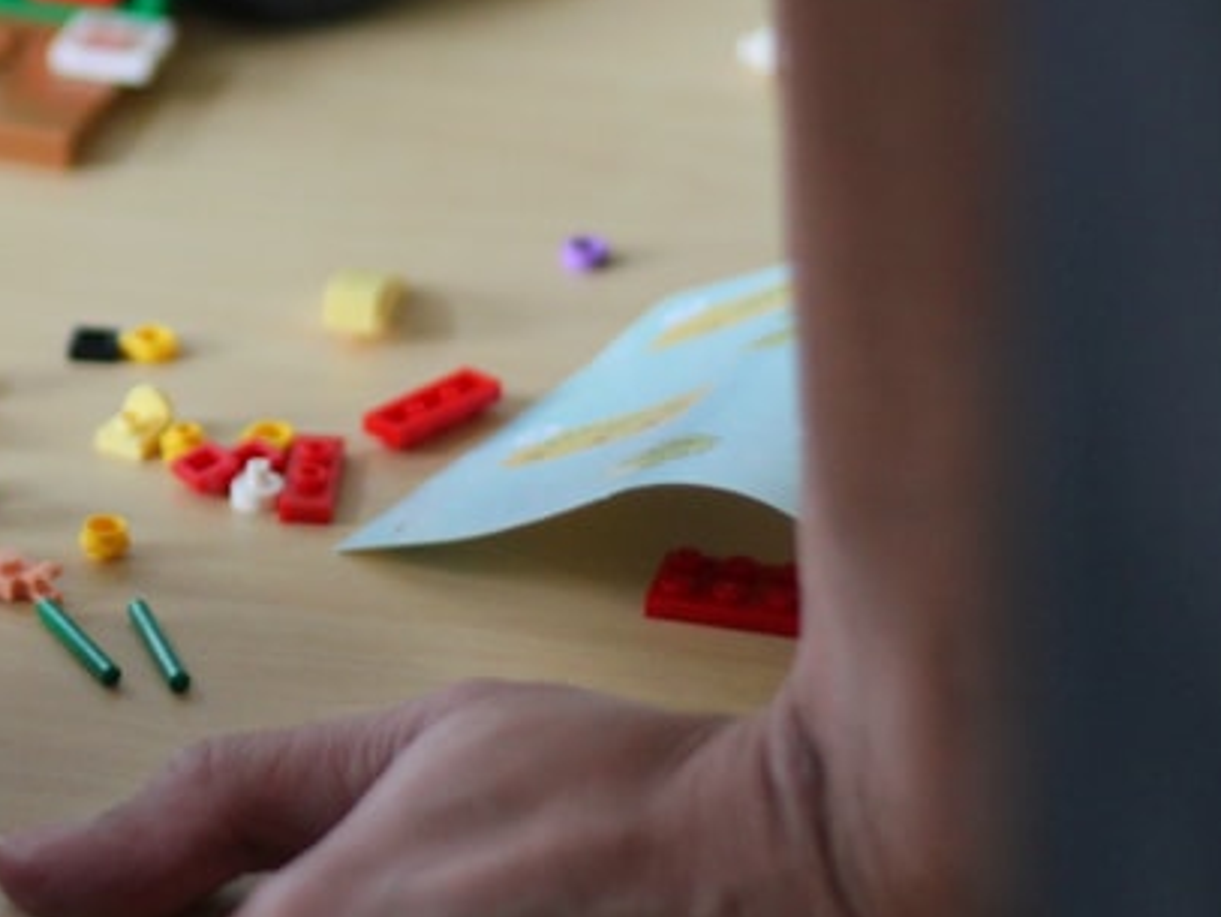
Input: If I'm looking through this camera, how far away is the light blue paper card at [639, 425]?
A: 64.3 inches
B: 111.9 inches
C: 37.0 inches
D: 194.6 inches
Output: C
